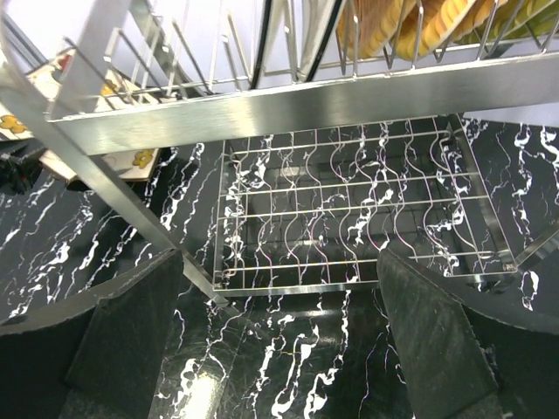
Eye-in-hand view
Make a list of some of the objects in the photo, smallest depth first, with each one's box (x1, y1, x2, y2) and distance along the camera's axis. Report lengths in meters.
yellow plate: [397, 0, 475, 60]; 0.149 m
yellow plate: [452, 0, 507, 39]; 0.179 m
yellow plate: [336, 0, 416, 59]; 0.191 m
metal dish rack: [0, 0, 559, 304]; 0.584 m

